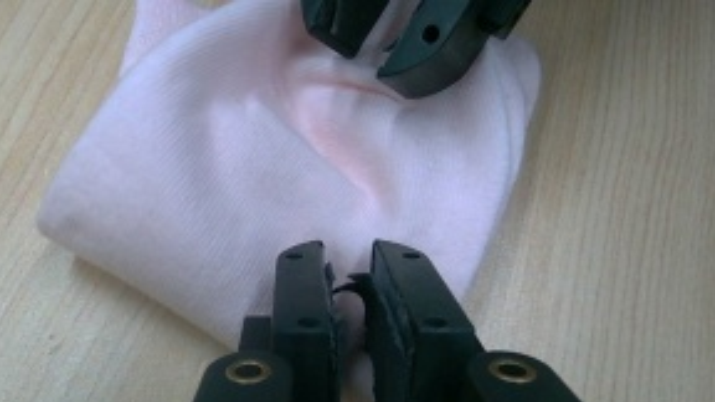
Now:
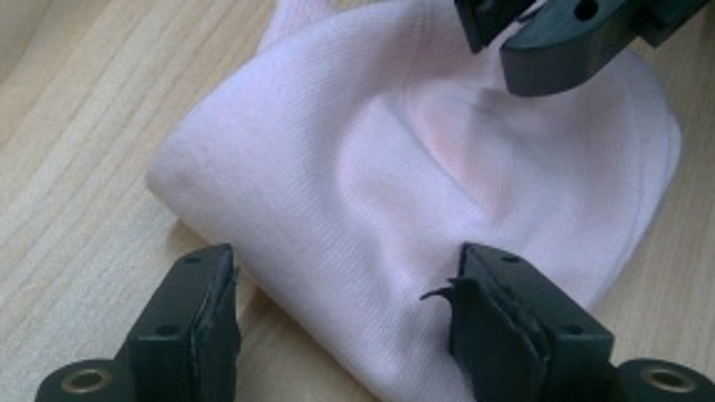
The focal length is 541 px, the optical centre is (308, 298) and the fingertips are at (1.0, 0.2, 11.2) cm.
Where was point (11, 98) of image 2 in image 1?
out of view
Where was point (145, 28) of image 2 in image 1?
[11, 36]
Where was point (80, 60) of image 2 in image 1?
out of view
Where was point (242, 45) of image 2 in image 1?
[107, 43]
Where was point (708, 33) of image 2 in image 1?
out of view
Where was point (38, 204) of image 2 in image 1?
out of view
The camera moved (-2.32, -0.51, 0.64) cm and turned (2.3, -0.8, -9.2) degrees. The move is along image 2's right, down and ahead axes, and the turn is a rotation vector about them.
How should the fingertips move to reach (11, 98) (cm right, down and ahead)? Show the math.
In image 1: out of view, so can't triangulate
Depth ~ 12.9 cm
Right of the camera = (x - centre x) * depth / focal length = (11 - 308) * 12.9 / 541 = -7.1 cm
Down from the camera = (y - centre y) * depth / focal length = (98 - 298) * 12.9 / 541 = -4.8 cm
From the fingertips = (right, down, depth) - fingertips = (-7.1, -4.8, 12.9) - (1.0, 0.2, 11.2) = (-8.1, -5.0, 1.7) cm
Between the fingers? no
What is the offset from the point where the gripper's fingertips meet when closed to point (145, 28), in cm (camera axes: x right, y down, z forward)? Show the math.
In image 1: (11, 36)
Lens distortion: small
With the camera's turn undone = (11, 36) rotated by (-2.3, 0.8, 9.2) degrees = (69, 22)
Parallax in x = 69 - 145 = -76 px
Pixels from centre = 69 - 308 = -239 px
Depth = (focal length * move right - pixels from centre * move ahead) / parallax = (541 * (-2.32) - (-239) * 0.64) / (-76) = (-1255.12 - (-152.96)) / (-76) = -1102.16 / (-76) = 14.5 cm
Right of the camera = (x - centre x) * depth / focal length = (145 - 308) * 14.5 / 541 = -4.4 cm
Down from the camera = (y - centre y) * depth / focal length = (28 - 298) * 14.5 / 541 = -7.2 cm
From the fingertips = (right, down, depth) - fingertips = (-4.4, -7.2, 14.5) - (1.0, 0.2, 11.2) = (-5.4, -7.4, 3.3) cm
Between the fingers? no
